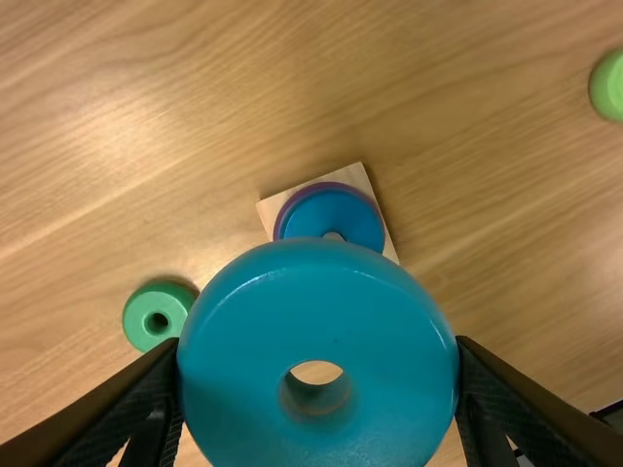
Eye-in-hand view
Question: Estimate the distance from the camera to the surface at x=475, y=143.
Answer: 29.4 cm

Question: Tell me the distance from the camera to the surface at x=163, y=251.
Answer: 29.7 cm

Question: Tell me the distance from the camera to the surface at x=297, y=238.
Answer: 8.3 cm

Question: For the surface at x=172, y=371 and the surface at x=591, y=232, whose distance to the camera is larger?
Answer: the surface at x=591, y=232

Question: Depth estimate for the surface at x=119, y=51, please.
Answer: 27.7 cm

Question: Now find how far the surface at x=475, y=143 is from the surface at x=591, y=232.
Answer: 12.2 cm

